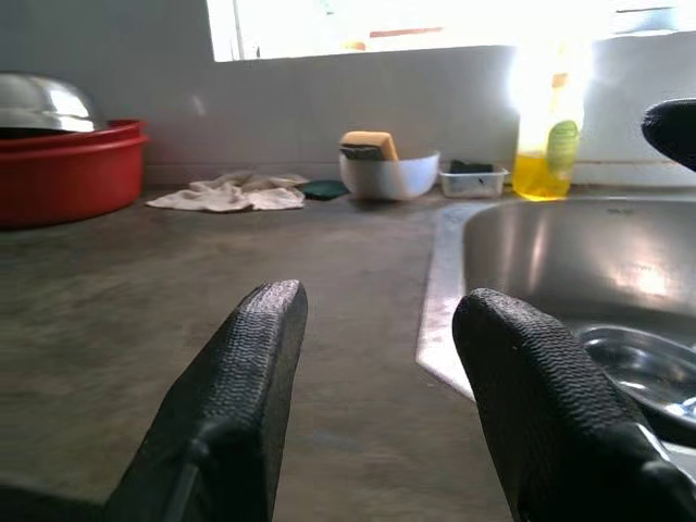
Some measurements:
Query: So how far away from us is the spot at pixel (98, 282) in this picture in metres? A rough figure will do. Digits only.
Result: 0.37
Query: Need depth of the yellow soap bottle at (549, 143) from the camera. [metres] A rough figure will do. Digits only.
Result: 0.54
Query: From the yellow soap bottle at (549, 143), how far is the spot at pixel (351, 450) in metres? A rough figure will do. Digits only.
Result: 0.49
